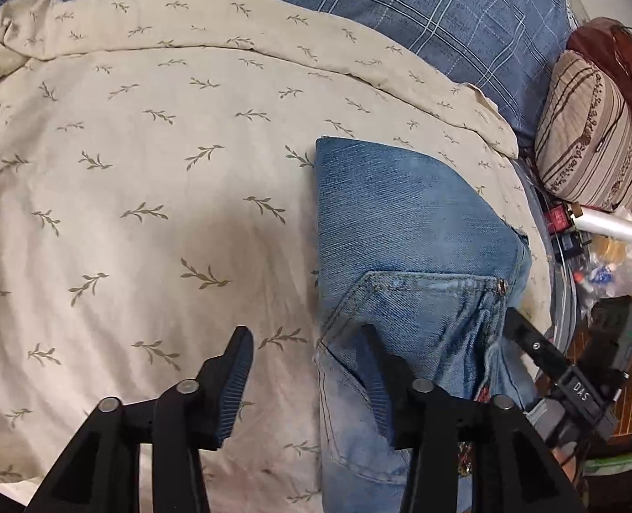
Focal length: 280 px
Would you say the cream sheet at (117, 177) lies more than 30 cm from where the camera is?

No.

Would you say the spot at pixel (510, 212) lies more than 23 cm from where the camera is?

Yes.

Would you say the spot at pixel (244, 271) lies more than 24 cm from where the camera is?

No.

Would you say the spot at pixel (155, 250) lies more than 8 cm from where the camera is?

Yes.

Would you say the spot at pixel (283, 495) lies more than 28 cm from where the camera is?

No.

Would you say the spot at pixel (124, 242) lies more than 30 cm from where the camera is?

No.

